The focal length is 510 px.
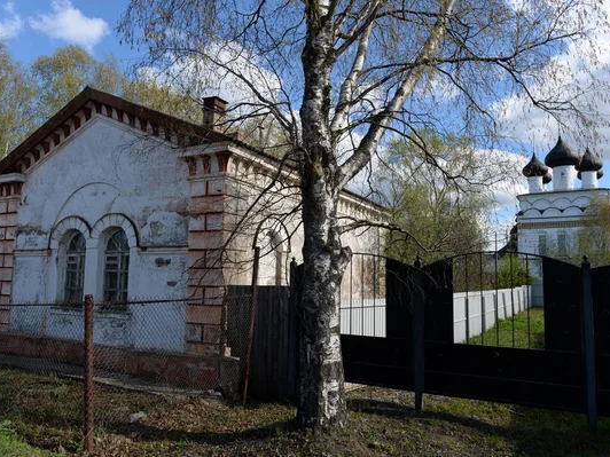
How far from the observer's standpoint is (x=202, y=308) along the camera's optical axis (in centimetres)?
903

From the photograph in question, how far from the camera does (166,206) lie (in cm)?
980

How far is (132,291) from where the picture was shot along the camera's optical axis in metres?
10.0

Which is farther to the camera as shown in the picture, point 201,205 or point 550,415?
point 201,205

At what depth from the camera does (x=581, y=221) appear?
37.2m

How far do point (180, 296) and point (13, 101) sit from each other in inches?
841

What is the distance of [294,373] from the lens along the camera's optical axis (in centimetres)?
801

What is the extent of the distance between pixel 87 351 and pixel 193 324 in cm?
345

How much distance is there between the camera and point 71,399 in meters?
7.74

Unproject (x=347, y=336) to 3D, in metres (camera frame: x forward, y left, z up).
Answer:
(7.98, -0.67, -1.69)

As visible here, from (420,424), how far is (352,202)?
820 centimetres

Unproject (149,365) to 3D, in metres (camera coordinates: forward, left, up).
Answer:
(9.47, 2.93, -2.59)

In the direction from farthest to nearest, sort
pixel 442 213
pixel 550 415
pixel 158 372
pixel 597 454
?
1. pixel 442 213
2. pixel 158 372
3. pixel 550 415
4. pixel 597 454

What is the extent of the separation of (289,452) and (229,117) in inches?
184

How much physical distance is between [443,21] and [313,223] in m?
3.30

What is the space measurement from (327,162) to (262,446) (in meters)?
3.35

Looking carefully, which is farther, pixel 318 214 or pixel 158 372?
pixel 158 372

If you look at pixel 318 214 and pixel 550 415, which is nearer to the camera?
pixel 318 214

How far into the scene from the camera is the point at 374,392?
8.86 m

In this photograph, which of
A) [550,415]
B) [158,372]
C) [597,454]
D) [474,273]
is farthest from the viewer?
[474,273]

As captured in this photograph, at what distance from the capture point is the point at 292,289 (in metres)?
8.13

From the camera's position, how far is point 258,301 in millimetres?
8552

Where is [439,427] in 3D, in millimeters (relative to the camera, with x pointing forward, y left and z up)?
(6561, -1728, -2562)
